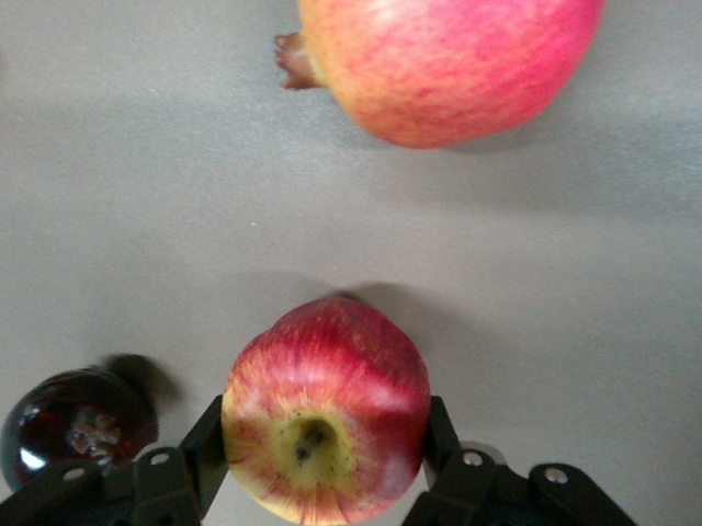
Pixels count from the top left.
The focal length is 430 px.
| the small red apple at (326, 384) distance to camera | 12.2 cm |
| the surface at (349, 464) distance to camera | 12.4 cm |
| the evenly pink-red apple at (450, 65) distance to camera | 9.2 cm |
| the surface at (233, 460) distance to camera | 13.0 cm |
